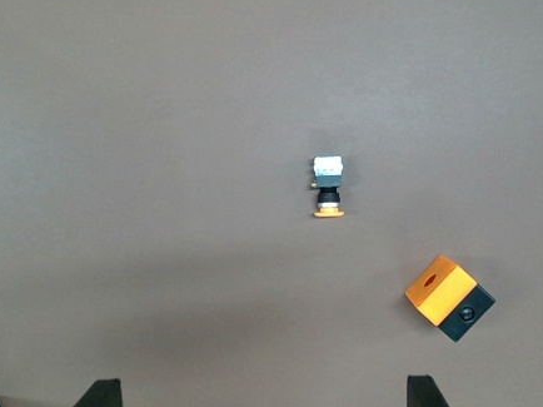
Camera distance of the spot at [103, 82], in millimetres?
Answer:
643 millimetres
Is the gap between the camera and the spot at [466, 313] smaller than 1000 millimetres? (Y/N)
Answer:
Y
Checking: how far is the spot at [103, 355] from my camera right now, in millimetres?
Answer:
675 millimetres
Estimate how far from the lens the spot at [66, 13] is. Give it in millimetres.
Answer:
638 millimetres
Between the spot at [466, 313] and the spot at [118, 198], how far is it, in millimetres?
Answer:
465 millimetres
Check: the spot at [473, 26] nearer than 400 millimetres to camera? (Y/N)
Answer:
N
